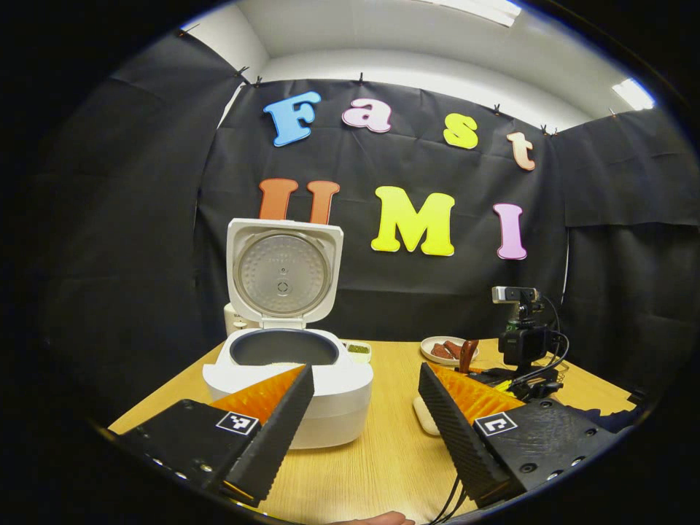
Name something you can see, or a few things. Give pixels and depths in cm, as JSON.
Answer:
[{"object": "rice cooker", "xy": [334, 401], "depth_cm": 20.9}]

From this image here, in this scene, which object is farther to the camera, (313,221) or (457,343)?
(313,221)

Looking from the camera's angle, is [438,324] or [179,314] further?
[438,324]

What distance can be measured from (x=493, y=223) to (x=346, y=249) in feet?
2.214

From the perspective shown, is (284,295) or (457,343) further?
(457,343)

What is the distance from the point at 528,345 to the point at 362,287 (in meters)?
0.712

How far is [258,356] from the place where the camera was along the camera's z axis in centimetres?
37.7

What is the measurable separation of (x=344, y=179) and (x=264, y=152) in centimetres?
38.2

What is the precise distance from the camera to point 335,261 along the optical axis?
0.466m

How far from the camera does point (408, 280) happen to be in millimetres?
901

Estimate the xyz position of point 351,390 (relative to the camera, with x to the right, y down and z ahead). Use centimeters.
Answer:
(-0.2, 15.7, 21.7)

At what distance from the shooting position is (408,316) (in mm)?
895

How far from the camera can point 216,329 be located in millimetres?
834

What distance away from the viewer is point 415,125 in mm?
899

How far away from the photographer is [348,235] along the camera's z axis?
2.952 feet

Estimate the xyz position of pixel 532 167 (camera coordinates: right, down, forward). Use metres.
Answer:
(0.978, -0.608, 0.877)

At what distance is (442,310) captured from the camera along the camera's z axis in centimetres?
89.5

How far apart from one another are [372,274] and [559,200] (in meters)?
1.179
